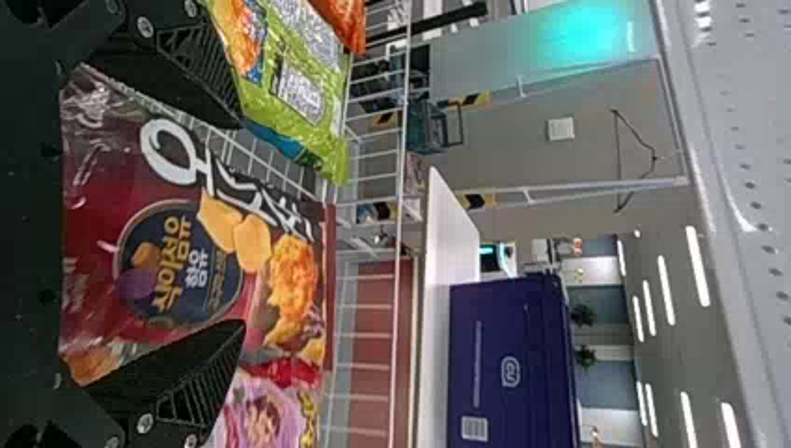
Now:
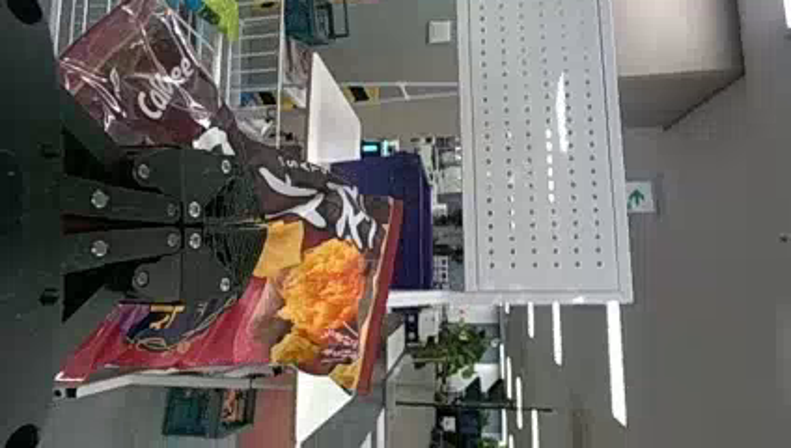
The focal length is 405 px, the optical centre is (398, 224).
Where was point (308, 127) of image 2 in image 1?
[426, 247]
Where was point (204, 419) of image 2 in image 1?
out of view
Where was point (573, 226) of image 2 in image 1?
out of view
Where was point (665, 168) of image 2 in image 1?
out of view
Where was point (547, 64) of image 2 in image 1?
out of view
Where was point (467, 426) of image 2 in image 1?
out of view
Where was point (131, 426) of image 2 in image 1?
out of view
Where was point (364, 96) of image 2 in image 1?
[481, 202]
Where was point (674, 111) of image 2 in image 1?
out of view
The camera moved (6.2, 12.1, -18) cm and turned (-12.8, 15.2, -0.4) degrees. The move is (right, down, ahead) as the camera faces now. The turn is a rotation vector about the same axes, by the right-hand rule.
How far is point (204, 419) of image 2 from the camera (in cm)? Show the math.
In image 1: out of view, so can't triangulate
Depth by eye ≈ 171.7 cm
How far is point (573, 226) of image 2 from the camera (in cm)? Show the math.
In image 1: out of view, so can't triangulate
Depth by eye ≈ 42.9 cm
